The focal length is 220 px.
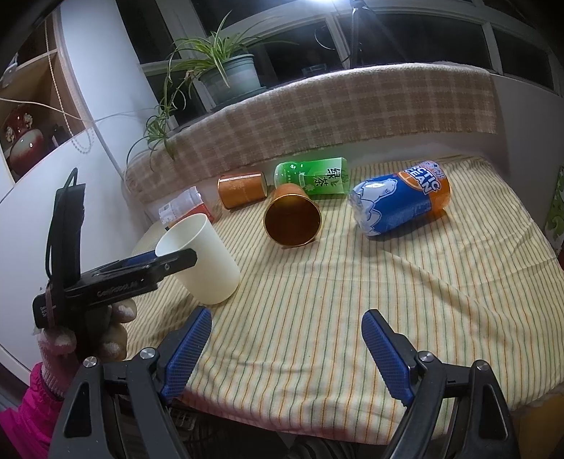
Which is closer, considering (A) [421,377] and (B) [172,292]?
(A) [421,377]

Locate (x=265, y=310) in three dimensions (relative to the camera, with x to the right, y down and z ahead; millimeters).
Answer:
(-18, 88, 231)

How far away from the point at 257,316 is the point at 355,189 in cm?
18.0

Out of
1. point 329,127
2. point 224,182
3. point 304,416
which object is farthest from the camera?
point 224,182

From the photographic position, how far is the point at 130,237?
0.569 m

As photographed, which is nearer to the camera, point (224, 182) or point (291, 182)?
point (291, 182)

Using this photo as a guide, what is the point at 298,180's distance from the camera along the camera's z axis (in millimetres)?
350

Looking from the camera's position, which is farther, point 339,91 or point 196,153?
point 196,153

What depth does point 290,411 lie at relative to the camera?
0.135 m

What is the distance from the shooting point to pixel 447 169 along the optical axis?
11.63 inches

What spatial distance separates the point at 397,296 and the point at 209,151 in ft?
1.454

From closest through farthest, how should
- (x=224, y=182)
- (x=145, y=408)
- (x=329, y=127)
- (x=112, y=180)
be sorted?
(x=145, y=408)
(x=329, y=127)
(x=224, y=182)
(x=112, y=180)

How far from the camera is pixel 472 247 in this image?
0.604 feet

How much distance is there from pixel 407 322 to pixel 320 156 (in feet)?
1.089

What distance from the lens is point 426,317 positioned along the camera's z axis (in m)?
0.157

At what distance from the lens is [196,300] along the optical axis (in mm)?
280

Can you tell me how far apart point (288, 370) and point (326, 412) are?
53 mm

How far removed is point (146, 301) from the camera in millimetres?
319

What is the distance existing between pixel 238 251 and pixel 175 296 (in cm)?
12.2

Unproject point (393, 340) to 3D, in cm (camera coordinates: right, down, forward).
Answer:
(4.7, 4.6, 7.7)

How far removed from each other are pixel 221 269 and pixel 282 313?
0.085 m

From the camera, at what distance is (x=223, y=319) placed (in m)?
0.240

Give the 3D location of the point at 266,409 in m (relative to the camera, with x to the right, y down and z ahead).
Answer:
(-0.014, 0.151, 0.142)
